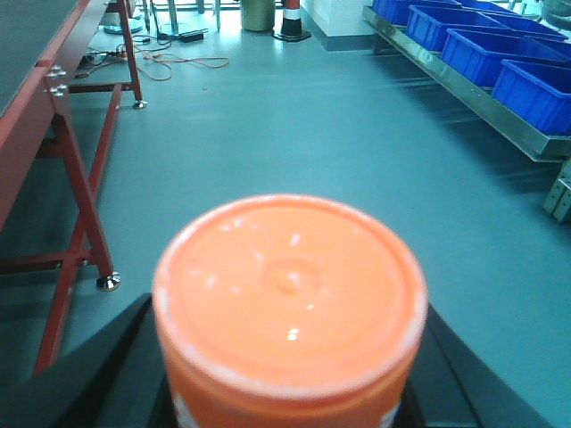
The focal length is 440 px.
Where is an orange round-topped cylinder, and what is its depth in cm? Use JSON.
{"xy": [290, 299], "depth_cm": 7.9}
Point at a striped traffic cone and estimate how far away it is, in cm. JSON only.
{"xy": [292, 33], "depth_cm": 328.8}
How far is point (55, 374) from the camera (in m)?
0.077
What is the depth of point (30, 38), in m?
1.177
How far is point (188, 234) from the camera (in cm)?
9.0
